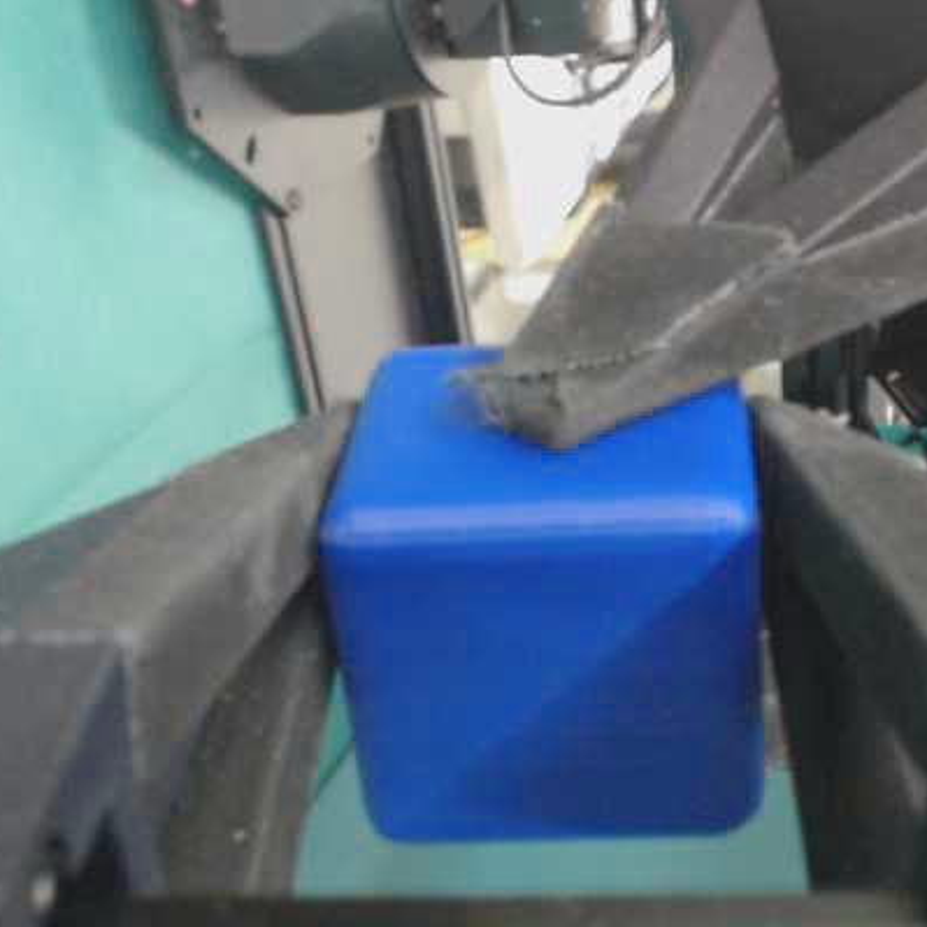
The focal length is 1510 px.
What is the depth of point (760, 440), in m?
0.140
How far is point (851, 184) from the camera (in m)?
0.152
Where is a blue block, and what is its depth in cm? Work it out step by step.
Pixel: (540, 614)
Opposite edges: (327, 600), (761, 589)
Apparent size = √((761 - 327)² + (600 - 589)²) = 434 px
Real size ≈ 3.7 cm
Distance from the camera = focal length · real size / apparent size = 1510 · 3.7 / 434 = 12.9 cm
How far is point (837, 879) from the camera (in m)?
0.121
